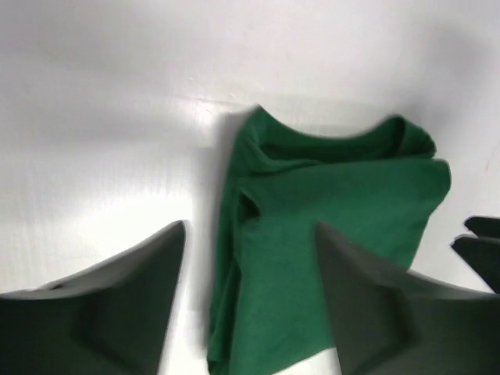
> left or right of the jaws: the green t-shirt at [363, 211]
right
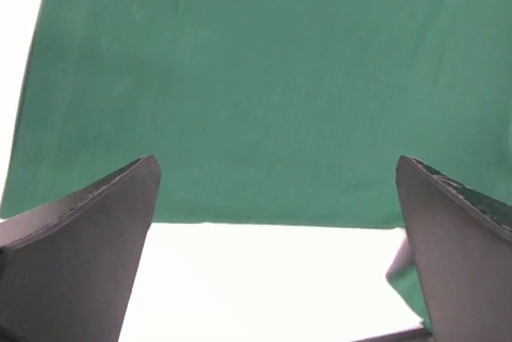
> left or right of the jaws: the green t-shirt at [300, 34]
right
